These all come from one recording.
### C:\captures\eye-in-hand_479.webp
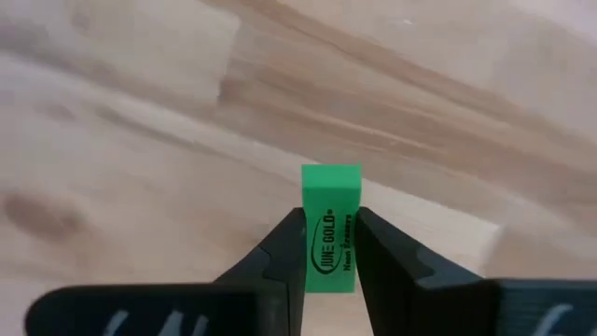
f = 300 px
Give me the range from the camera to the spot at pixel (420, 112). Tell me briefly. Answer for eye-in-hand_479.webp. The spot at pixel (420, 112) sits about 13.0 cm away.
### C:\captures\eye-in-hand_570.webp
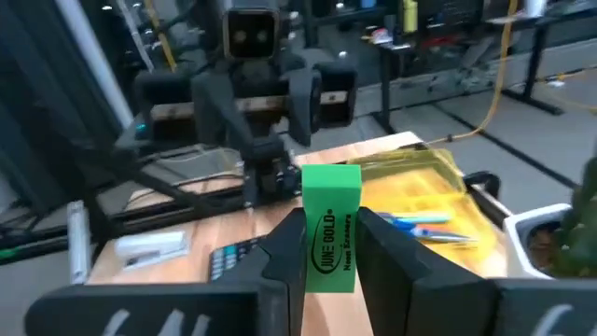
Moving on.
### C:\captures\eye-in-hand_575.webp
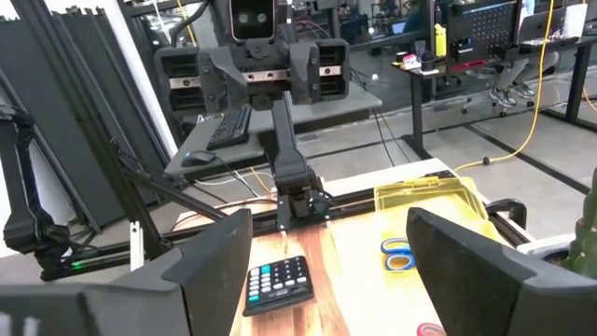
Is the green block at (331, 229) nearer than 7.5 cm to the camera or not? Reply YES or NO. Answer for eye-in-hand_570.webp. NO.
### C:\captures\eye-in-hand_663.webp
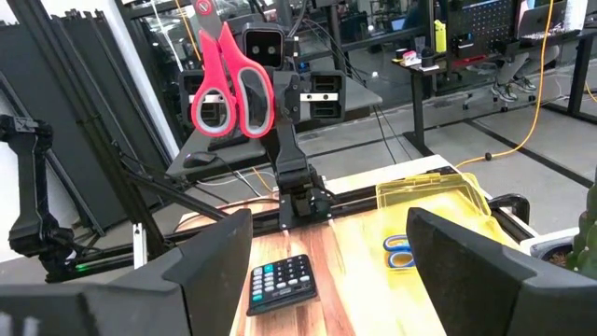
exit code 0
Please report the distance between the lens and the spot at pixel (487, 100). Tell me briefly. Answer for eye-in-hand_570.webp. Depth: 304.5 cm.
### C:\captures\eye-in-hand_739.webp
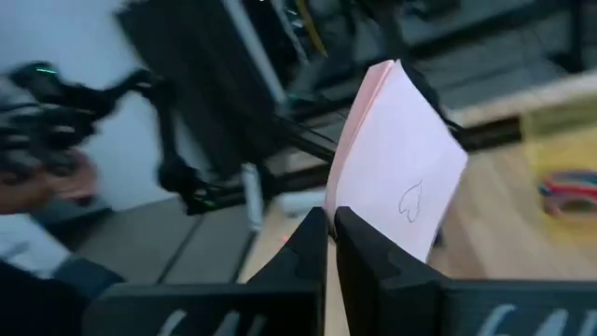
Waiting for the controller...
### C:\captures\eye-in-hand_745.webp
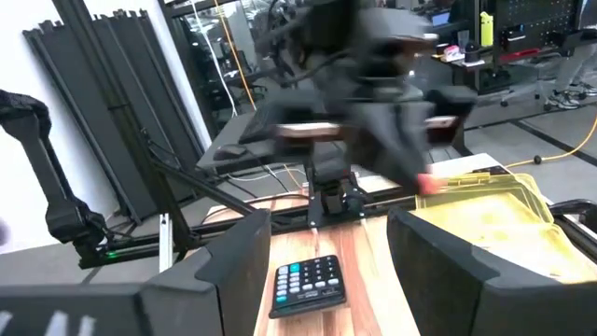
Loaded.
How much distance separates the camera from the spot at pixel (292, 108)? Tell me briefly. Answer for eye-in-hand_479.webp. Approximately 12.8 cm.
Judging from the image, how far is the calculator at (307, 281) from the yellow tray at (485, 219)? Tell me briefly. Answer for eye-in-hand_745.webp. Looks like 35.2 cm.
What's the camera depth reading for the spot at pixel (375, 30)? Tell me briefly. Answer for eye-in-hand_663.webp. 338.6 cm from the camera.
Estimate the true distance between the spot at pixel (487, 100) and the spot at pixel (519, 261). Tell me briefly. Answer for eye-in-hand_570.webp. Looks like 330.2 cm.
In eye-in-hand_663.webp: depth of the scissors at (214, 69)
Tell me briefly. The scissors at (214, 69) sits about 24.5 cm away.
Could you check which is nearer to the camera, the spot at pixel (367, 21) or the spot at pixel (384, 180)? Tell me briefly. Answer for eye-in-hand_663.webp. The spot at pixel (384, 180), I think.
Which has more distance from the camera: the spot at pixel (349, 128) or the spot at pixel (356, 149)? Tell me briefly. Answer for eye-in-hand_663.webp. The spot at pixel (349, 128) is further.
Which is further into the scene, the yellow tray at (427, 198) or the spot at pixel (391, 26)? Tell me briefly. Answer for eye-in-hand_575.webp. I'd go with the spot at pixel (391, 26).
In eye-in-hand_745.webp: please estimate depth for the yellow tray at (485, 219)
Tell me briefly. Around 56.4 cm.
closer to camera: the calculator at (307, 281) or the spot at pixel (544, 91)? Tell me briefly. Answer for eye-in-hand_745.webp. The calculator at (307, 281), I think.
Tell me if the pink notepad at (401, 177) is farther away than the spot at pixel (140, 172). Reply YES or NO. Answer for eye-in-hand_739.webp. NO.
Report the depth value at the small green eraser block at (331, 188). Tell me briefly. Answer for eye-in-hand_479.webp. Depth: 9.6 cm.
